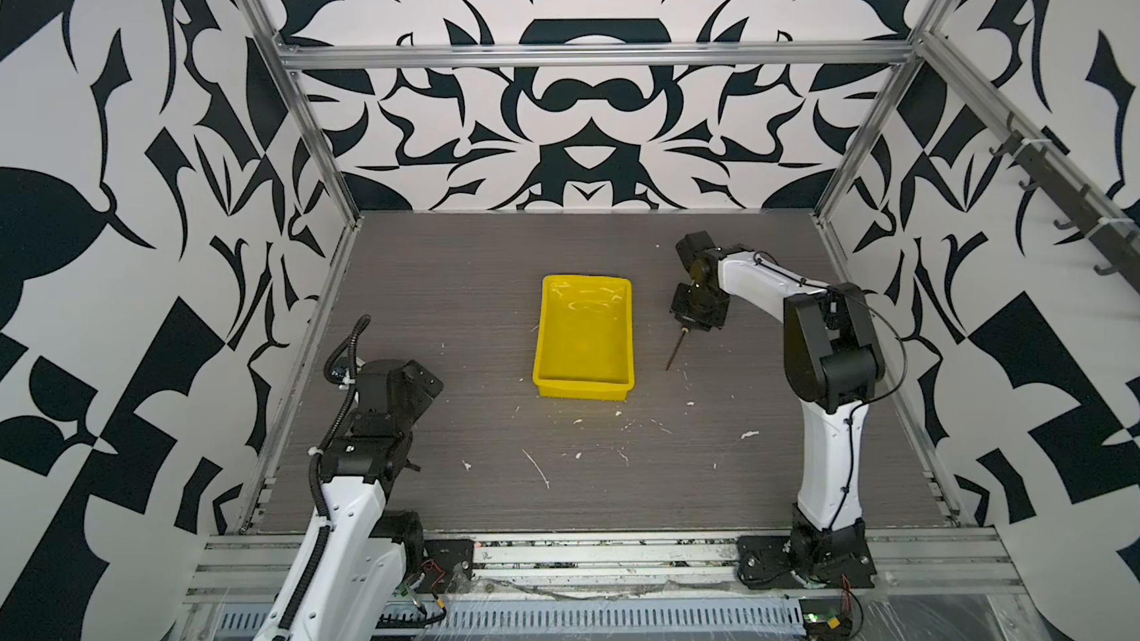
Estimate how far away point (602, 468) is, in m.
0.85
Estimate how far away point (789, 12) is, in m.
0.91
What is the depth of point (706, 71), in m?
1.00
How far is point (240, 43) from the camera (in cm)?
88.9
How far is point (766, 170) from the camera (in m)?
1.19
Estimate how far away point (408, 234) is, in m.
1.26
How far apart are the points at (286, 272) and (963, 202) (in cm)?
125.8
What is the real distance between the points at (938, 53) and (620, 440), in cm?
87.3
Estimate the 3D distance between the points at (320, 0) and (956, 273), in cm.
121.4
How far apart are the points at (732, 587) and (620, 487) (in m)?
0.21
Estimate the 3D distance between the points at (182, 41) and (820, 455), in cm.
105.6
